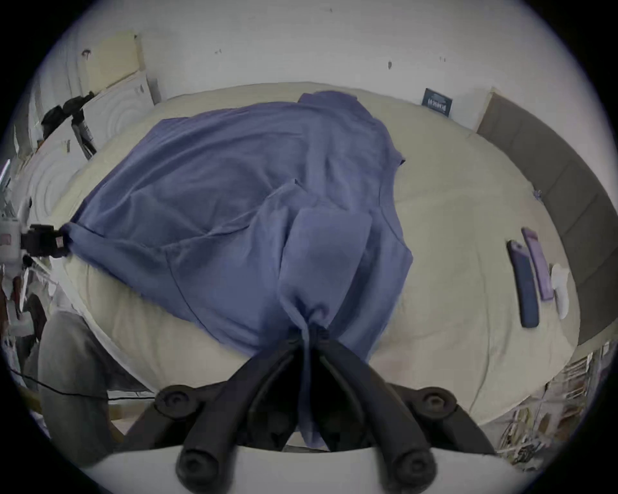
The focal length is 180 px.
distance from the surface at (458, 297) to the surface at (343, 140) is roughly 10.4in
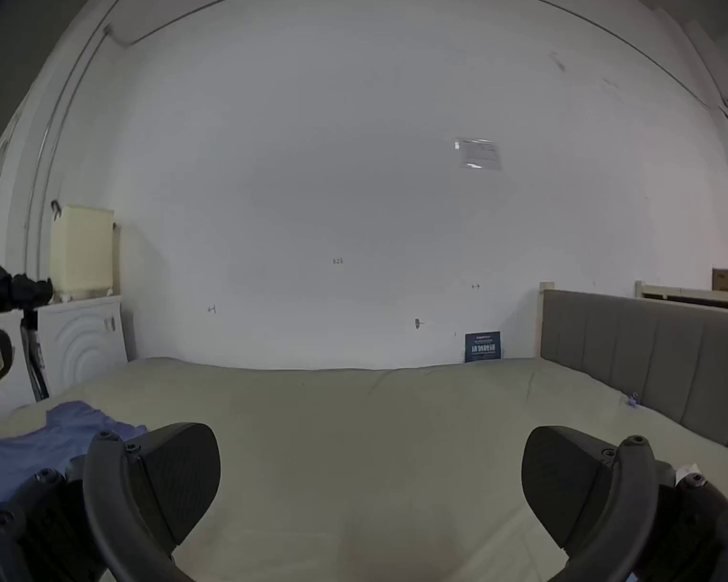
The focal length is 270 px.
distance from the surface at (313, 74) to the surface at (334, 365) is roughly 58.0in
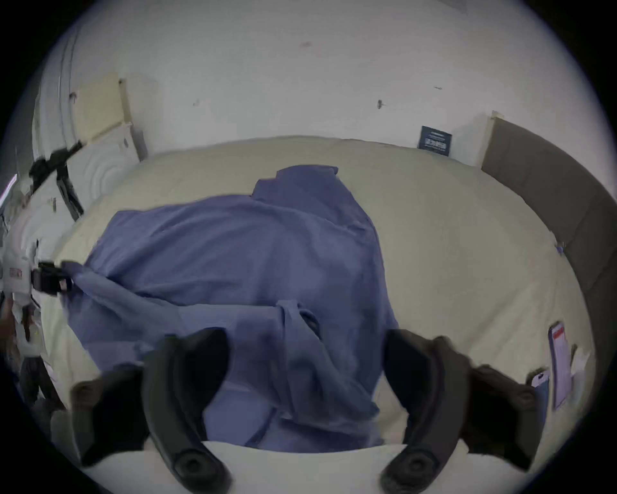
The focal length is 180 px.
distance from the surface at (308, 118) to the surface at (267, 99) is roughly 9.0in
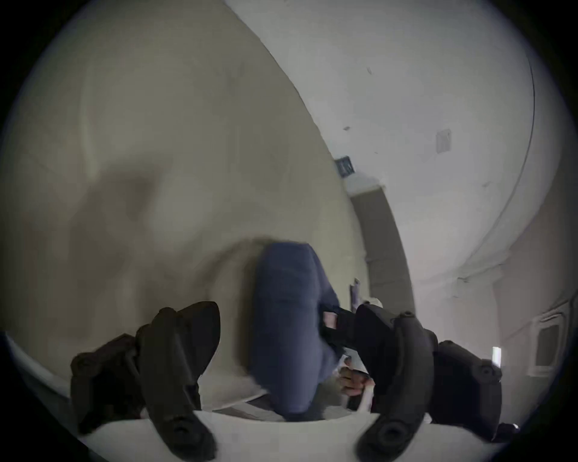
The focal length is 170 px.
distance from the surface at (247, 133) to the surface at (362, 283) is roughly 34.0in
